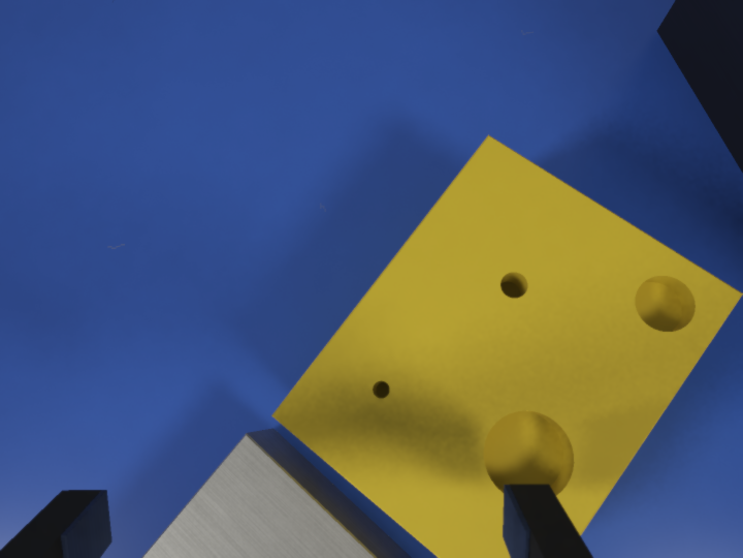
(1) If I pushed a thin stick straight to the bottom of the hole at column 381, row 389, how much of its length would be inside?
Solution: Approx. 0.01 m
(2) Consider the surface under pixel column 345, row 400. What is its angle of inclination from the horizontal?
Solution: Approx. 0°
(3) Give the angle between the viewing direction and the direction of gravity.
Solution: Approx. 14°
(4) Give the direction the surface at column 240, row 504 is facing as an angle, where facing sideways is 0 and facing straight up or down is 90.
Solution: Approx. 90°
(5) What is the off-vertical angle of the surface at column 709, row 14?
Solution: Approx. 0°
